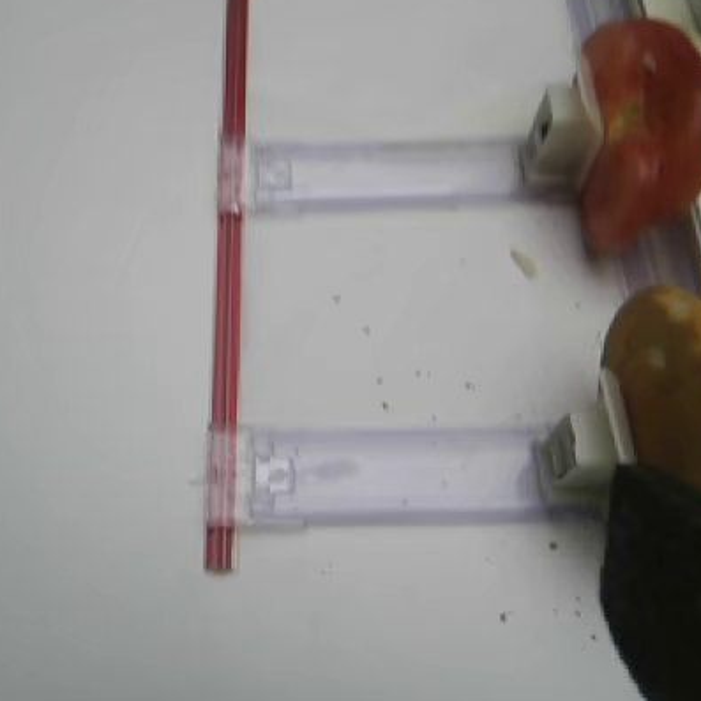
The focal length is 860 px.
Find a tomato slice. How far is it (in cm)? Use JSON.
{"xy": [652, 80], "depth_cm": 33.0}
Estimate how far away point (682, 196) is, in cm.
31.9
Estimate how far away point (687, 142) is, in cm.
31.4
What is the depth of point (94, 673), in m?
0.30
